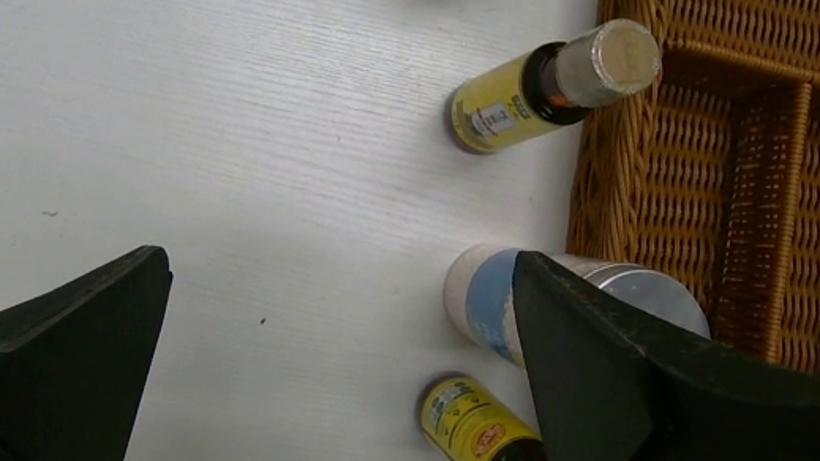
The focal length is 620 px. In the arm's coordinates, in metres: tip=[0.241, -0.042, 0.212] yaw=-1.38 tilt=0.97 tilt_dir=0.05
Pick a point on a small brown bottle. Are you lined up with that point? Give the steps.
Small brown bottle: at (545, 92)
Spot straight below the gripper: (279, 248)
Error right in the image ≈ 0.099 m
Error up in the image ≈ 0.066 m
Image right, in the arm's axes = (cos(yaw), sin(yaw)) = (cos(-1.38), sin(-1.38)) = (0.190, -0.982)
Image up, in the arm's axes = (-sin(yaw), cos(yaw)) = (0.982, 0.190)
Move = error right × image right + error up × image up = 0.099 × (0.190, -0.982) + 0.066 × (0.982, 0.190) = (0.084, -0.085) m
Target = tip + move = (0.241, -0.042) + (0.084, -0.085) = (0.325, -0.127) m
Distance to move = √(0.084² + (-0.085)²) = 0.120 m
Lined up (within 0.02 m)? 0.120 ≥ 0.02, so no
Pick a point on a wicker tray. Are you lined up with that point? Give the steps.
Wicker tray: at (727, 179)
Spot straight below the gripper: (279, 248)
Error right in the image ≈ 0.279 m
Error up in the image ≈ 0.045 m
Image right, in the arm's axes = (cos(yaw), sin(yaw)) = (cos(-1.38), sin(-1.38)) = (0.190, -0.982)
Image up, in the arm's axes = (-sin(yaw), cos(yaw)) = (0.982, 0.190)
Move = error right × image right + error up × image up = 0.279 × (0.190, -0.982) + 0.045 × (0.982, 0.190) = (0.097, -0.265) m
Target = tip + move = (0.241, -0.042) + (0.097, -0.265) = (0.338, -0.307) m
Distance to move = √(0.097² + (-0.265)²) = 0.282 m
Lined up (within 0.02 m)? 0.282 ≥ 0.02, so no
